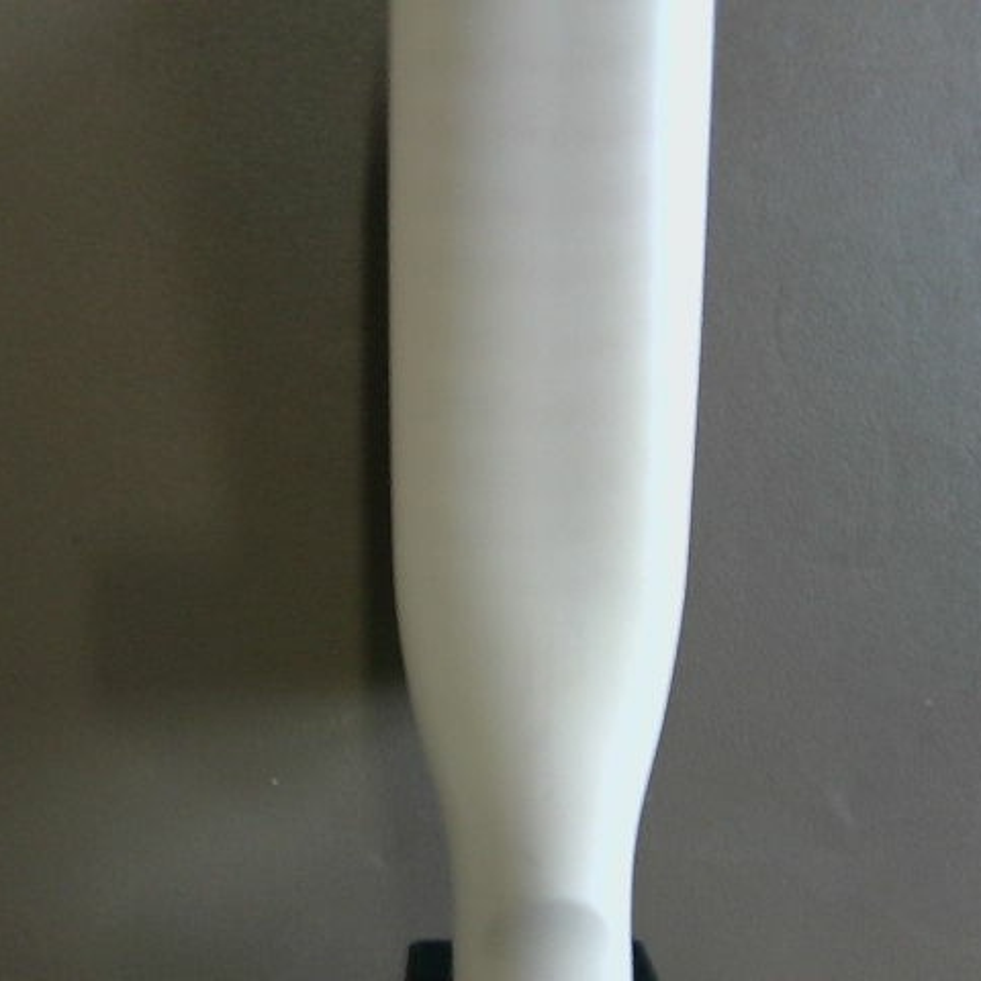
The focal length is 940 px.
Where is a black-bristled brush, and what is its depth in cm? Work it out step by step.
Pixel: (544, 409)
Edge pixels: (394, 486), (692, 492)
Span in pixels = √((692 - 394)² + (492 - 486)²) = 298 px
True span ≈ 4.0 cm
Depth = focal length × true span / span in pixels = 940 × 4.0 / 298 = 12.6 cm
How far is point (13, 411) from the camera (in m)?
0.177
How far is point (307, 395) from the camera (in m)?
0.178
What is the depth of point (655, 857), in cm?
18.9
